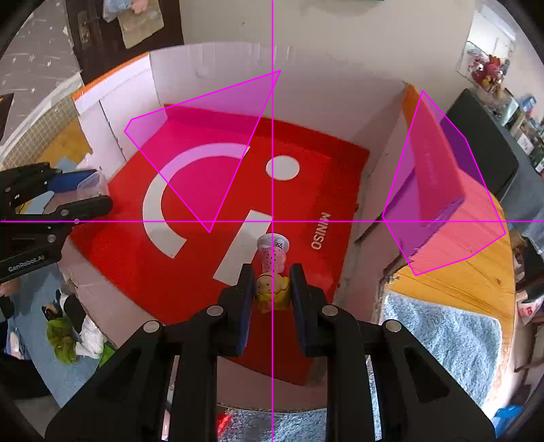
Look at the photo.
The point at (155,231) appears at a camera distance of 6.6 in.
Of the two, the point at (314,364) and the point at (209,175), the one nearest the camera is the point at (314,364).
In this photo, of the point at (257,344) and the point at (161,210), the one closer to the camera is the point at (257,344).
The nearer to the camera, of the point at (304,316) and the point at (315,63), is the point at (304,316).
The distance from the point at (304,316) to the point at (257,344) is 3.0 in.
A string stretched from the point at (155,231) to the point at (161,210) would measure 0.9 in.
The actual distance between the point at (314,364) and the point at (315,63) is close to 9.6 in.
